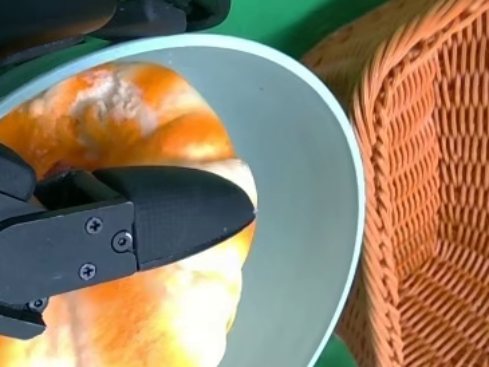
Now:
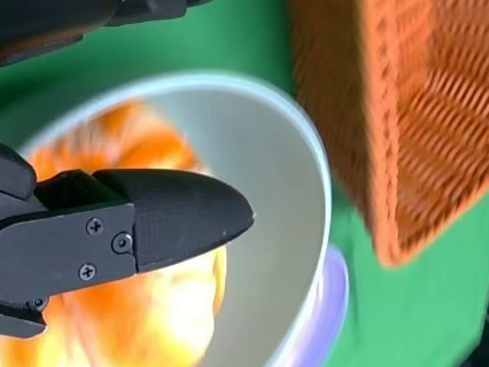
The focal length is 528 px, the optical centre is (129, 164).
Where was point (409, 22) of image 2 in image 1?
[412, 207]
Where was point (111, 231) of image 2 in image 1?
moved
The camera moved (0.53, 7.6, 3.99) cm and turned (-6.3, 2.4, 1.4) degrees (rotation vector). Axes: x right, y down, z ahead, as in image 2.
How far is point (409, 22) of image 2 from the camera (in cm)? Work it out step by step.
Same point in image 1: (412, 207)
Lens distortion: small
Without the rotation = (412, 207) rotated by (6.3, -2.4, -1.4) degrees = (384, 142)
Shift in y = 142 - 22 = 120 px
Pixels from centre = 142 - 164 = -22 px
Depth = (focal length * move down - pixels from centre * move ahead) / shift = (528 * 7.6 - (-22) * 3.99) / 120 = (4012.8 - (-87.78)) / 120 = 4100.58 / 120 = 34.2 cm
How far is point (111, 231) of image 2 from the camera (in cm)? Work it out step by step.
Same point in image 1: it moved, so can't triangulate
Depth by eye ≈ 12.3 cm
